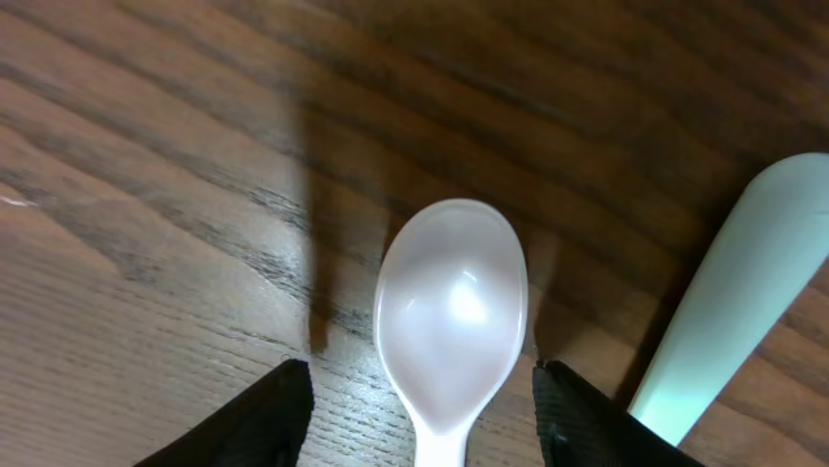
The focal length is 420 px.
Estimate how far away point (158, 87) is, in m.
0.082
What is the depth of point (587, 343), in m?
0.102
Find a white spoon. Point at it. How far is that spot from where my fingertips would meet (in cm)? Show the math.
Where the fingertips would meet: pixel (412, 383), depth ~ 9.5 cm
White spoon: pixel (450, 299), depth ~ 9.0 cm
Ahead = object depth - fingertip depth = 9.0 - 9.5 = -0.5 cm
Right of the fingertips ~ 0.8 cm
Down from the fingertips ~ -2.0 cm
Total distance = sqrt(ahead**2 + right**2 + down**2) = sqrt((-0.5)**2 + 0.8**2 + (-2.0)**2) = 2.2 cm
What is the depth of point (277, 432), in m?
0.078
